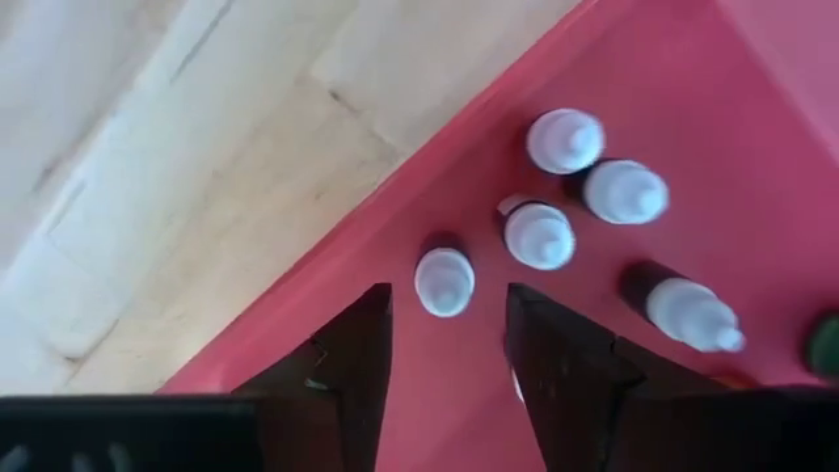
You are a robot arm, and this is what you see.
The side offset from the fingertips to the small bottle at column 677, row 303 works out to 6.3cm right.
The axial distance from the jaws to the small bottle at column 677, row 303 is 1.0cm.
